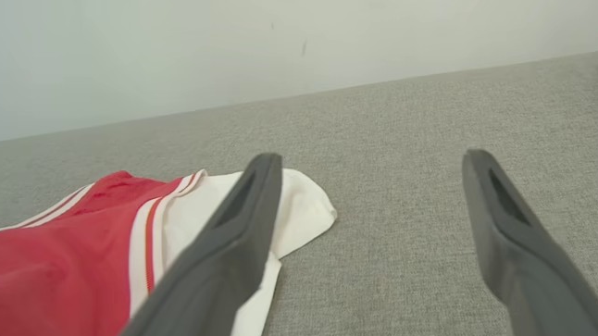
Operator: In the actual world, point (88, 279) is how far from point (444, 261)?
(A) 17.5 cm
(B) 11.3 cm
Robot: A
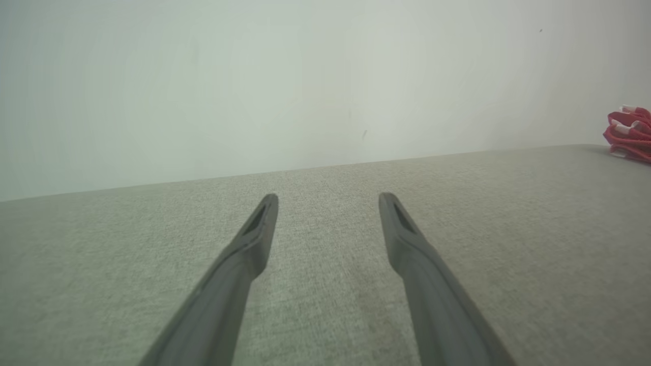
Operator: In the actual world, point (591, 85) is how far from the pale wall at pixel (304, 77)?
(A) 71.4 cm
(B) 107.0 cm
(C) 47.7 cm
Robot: A
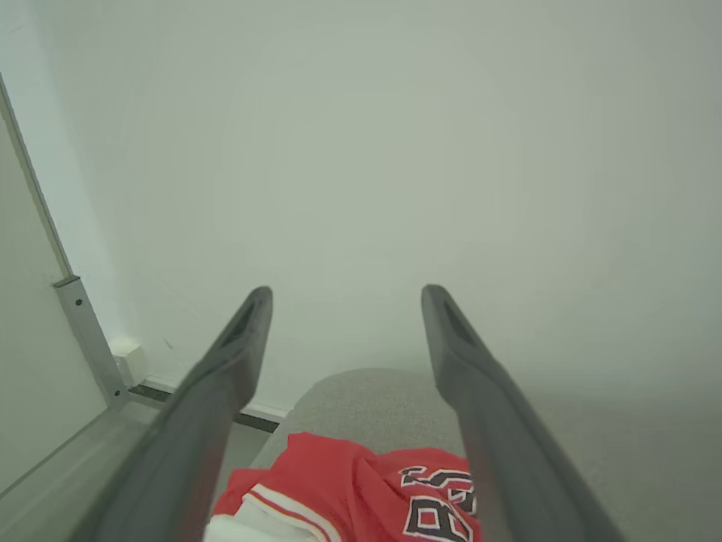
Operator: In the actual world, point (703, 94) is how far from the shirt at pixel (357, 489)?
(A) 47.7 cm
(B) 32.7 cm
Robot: A
